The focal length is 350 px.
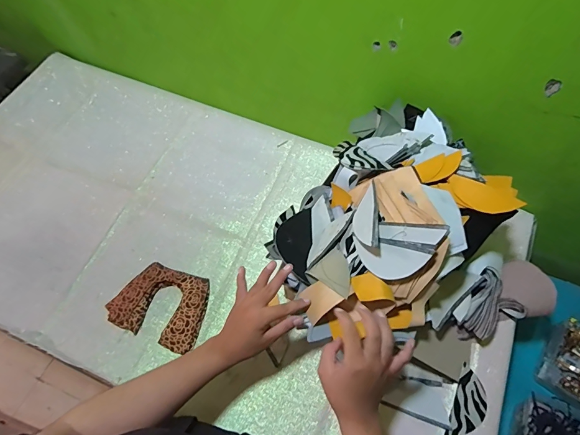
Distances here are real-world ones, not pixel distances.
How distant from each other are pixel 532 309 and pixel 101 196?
2.734 ft

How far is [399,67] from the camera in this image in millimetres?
569

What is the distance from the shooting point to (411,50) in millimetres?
535

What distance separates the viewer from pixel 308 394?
0.566 meters

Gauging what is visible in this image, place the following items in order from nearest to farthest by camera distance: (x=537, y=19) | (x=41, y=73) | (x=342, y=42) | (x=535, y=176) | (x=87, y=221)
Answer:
1. (x=537, y=19)
2. (x=342, y=42)
3. (x=535, y=176)
4. (x=87, y=221)
5. (x=41, y=73)

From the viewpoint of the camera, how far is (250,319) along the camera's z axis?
46.1cm

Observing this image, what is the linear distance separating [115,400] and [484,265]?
21.67 inches

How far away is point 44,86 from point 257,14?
618 mm

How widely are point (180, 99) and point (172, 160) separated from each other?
18.9 centimetres

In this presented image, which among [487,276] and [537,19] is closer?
[537,19]

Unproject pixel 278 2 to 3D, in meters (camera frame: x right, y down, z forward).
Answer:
(-0.017, -0.331, 0.562)

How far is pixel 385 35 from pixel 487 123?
222 mm

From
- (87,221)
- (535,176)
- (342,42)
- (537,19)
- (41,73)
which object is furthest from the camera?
(41,73)

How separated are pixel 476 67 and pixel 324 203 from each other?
298mm

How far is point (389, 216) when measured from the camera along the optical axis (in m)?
0.474

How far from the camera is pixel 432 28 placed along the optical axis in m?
0.496

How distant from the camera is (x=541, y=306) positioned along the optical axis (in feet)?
1.823

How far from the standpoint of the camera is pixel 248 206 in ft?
2.411

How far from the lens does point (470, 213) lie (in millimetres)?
482

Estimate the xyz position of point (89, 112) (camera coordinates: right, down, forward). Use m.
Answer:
(-0.473, -0.246, 0.869)

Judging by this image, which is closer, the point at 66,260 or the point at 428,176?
the point at 428,176

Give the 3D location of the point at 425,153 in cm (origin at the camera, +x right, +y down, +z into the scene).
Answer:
(21.4, -10.0, 55.2)
